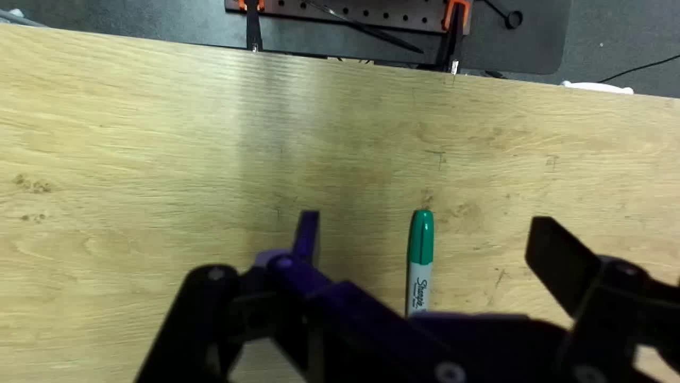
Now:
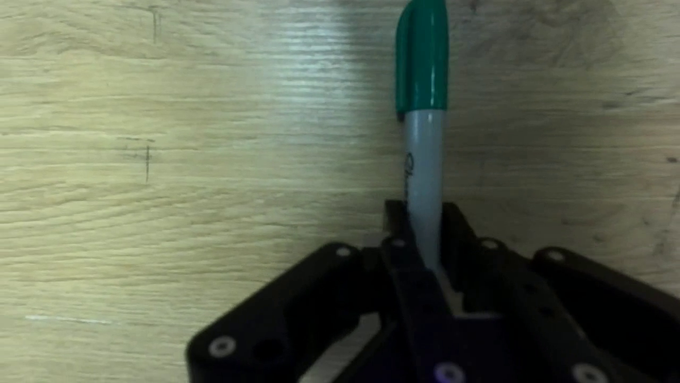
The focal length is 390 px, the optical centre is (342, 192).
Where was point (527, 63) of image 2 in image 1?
[446, 232]
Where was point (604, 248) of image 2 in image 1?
[469, 304]
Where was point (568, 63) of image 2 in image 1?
[461, 232]
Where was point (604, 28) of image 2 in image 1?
[476, 218]
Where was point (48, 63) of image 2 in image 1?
[215, 233]
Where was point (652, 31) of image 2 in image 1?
[493, 220]
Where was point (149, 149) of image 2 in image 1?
hidden
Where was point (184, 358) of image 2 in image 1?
on the gripper
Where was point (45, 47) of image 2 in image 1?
[214, 224]
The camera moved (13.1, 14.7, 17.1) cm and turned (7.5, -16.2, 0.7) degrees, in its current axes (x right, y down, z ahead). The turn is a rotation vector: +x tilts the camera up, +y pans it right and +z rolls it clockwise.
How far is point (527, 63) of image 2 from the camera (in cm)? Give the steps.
Match in image 1: (446, 232)
Lens distortion: small
Corrected for the turn = (446, 232) rotated by (-7.5, 16.2, -0.7) degrees = (583, 292)
Disparity in y = 292 - 63 = 229 px
Pixels from centre = 292 - 192 = 100 px
Depth = (focal length * move down - pixels from centre * move ahead) / disparity = (390 * 14.7 - 100 * 17.1) / 229 = (5733 - 1710) / 229 = 4023 / 229 = 17.6 cm
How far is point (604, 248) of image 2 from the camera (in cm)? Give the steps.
Match in image 1: (469, 304)
Lens distortion: small
Corrected for the turn = (469, 304) rotated by (-7.5, 16.2, -0.7) degrees = (621, 382)
Disparity in y = 382 - 248 = 134 px
Pixels from centre = 382 - 192 = 190 px
Depth = (focal length * move down - pixels from centre * move ahead) / disparity = (390 * 14.7 - 190 * 17.1) / 134 = (5733 - 3249) / 134 = 2484 / 134 = 18.5 cm
